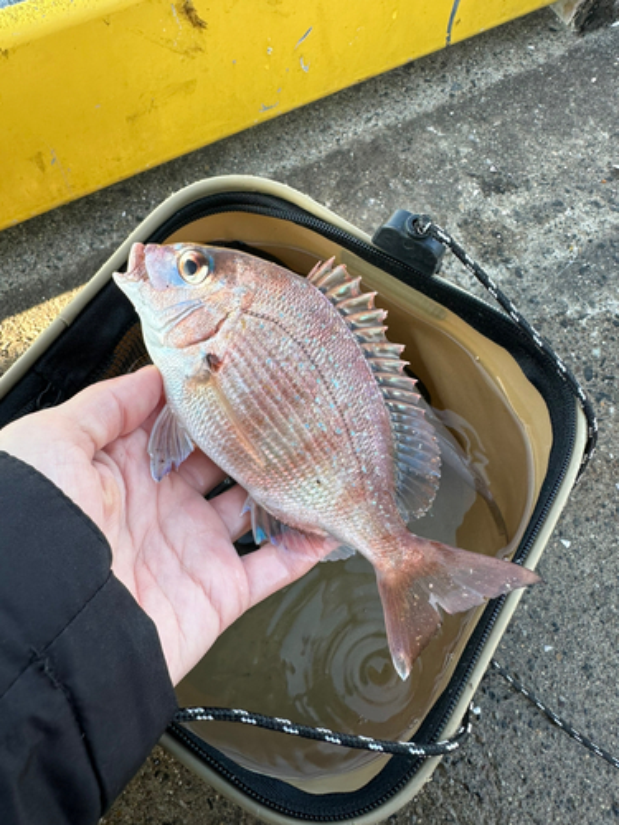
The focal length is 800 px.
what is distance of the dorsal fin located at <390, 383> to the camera 302 millimeters
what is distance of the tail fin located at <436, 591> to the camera 286 millimeters
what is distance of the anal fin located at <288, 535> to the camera 317 millimeters
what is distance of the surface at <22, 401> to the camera 307 millimeters
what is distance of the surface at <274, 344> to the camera 291 millimeters
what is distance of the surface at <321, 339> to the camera 291 millimeters
